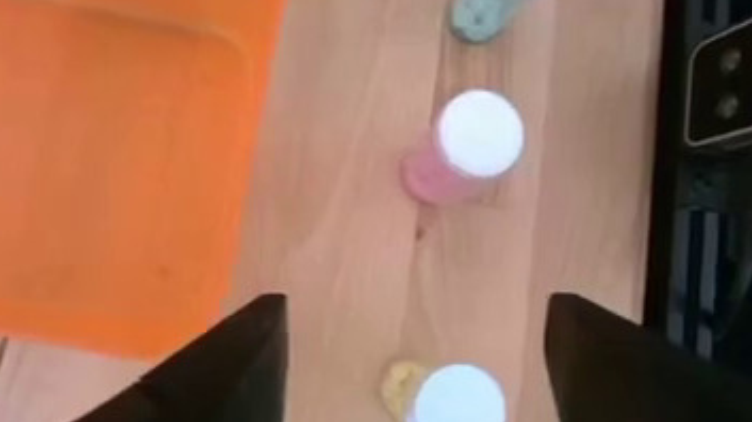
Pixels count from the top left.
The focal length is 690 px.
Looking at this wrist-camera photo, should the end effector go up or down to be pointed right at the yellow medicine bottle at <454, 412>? down
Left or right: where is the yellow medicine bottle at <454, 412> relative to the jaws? right
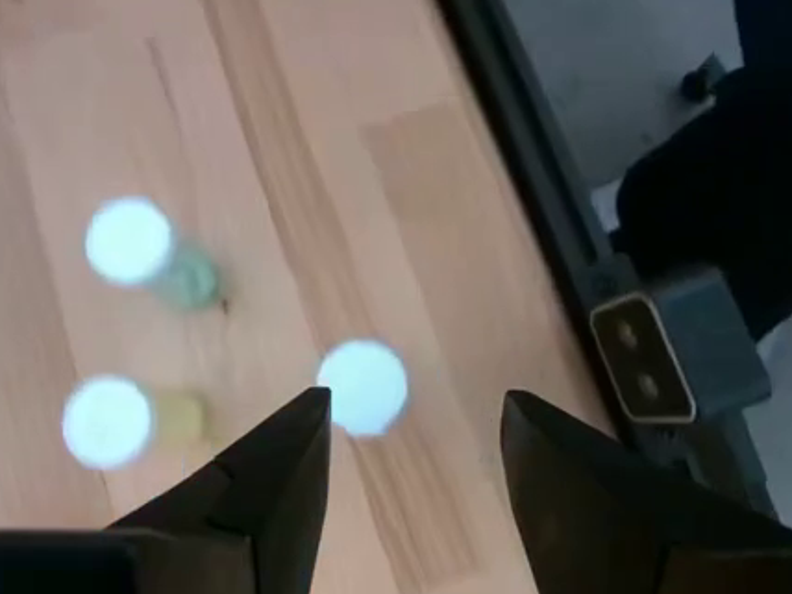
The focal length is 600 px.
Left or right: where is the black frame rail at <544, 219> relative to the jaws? right
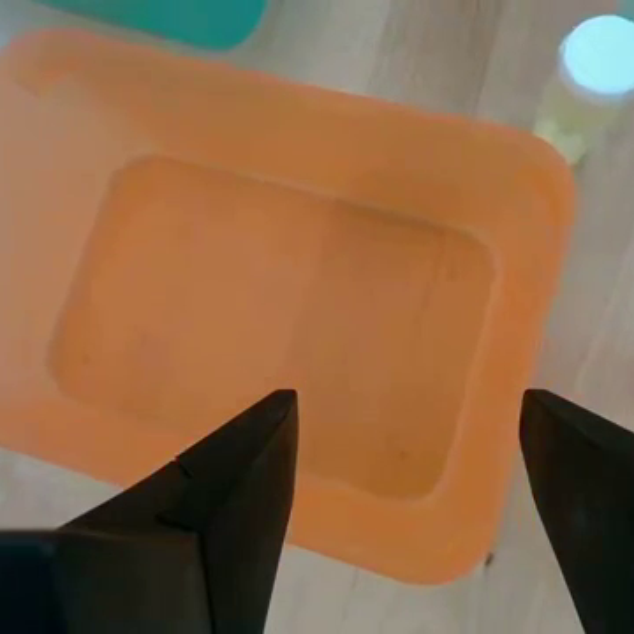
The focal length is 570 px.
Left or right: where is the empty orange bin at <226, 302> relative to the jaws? left
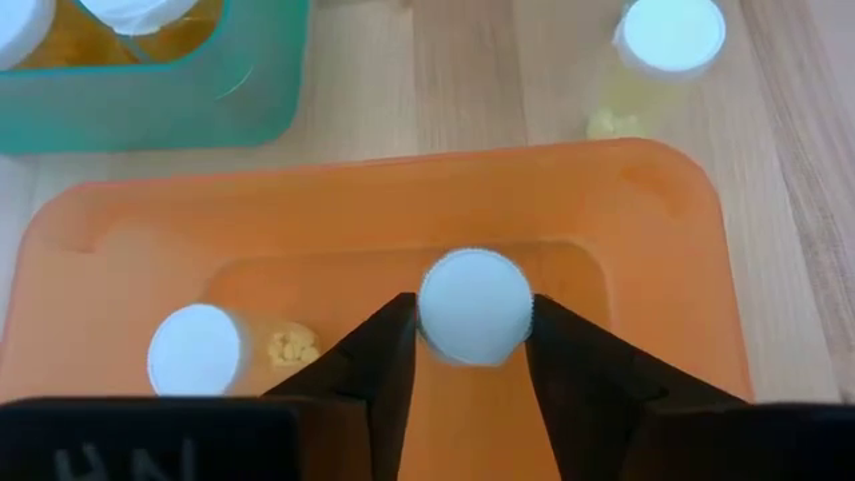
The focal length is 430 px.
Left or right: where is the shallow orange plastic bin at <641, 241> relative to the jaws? right
